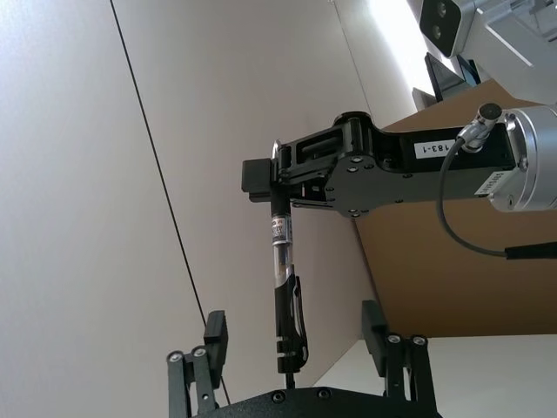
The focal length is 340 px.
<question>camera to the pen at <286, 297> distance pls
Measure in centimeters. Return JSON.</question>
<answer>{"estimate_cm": 19.5}</answer>
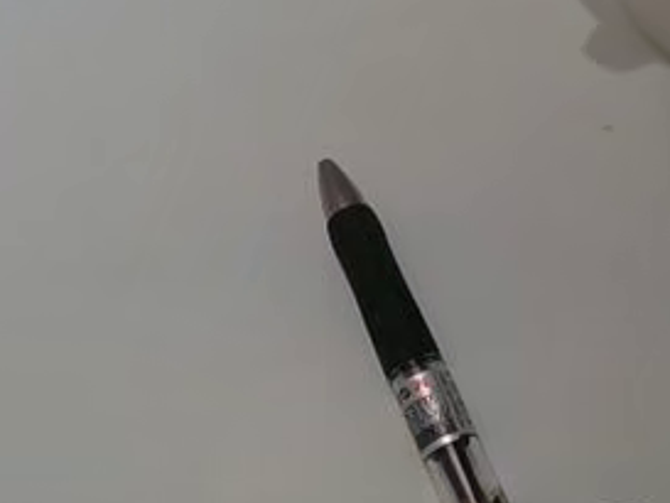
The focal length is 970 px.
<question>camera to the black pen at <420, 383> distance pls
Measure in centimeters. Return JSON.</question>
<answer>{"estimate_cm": 18.6}</answer>
